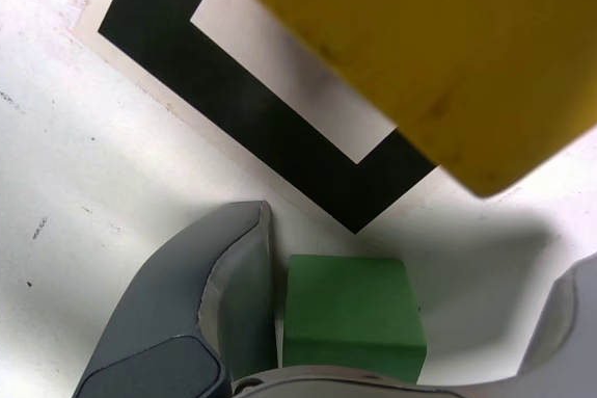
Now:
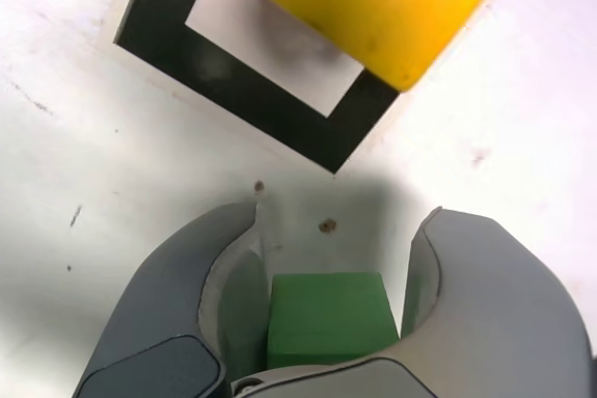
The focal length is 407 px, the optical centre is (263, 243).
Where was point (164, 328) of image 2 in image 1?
on the gripper
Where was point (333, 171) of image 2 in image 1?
[354, 230]
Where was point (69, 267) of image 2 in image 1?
[29, 283]
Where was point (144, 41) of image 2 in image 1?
[136, 34]
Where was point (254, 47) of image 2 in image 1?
[276, 63]
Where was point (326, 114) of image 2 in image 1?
[356, 161]
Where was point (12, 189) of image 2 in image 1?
out of view
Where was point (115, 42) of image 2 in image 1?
[100, 30]
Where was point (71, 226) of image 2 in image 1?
[33, 238]
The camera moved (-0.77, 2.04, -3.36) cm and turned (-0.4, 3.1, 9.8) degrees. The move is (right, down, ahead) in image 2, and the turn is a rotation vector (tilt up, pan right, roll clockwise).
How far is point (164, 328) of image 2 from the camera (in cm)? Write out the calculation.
In image 1: it moves with the camera, so can't triangulate
Depth by eye ~ 7.8 cm
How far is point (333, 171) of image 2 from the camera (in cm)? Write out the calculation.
In image 1: (354, 230)
Lens distortion: small
Without the rotation = (354, 230) rotated by (0.4, -3.1, -9.8) degrees = (328, 214)
Parallax in y = 214 - 171 = 43 px
Pixels from centre = 214 - 243 = -29 px
Depth = (focal length * move down - pixels from centre * move ahead) / parallax = (407 * 2.04 - (-29) * (-3.36)) / 43 = (830.28 - 97.44) / 43 = 732.84 / 43 = 17.0 cm
